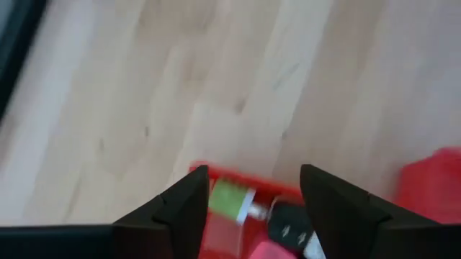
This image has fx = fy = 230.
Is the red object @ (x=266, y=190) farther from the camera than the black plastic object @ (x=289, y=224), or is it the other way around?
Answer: The red object
